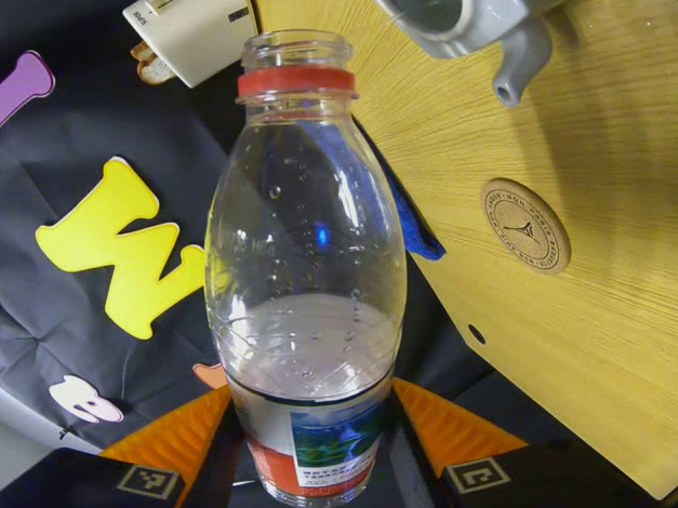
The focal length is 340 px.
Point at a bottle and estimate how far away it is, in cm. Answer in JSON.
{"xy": [305, 279], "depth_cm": 8.4}
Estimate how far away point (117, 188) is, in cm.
56.6
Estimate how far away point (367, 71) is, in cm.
30.9
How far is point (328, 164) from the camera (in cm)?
8.4
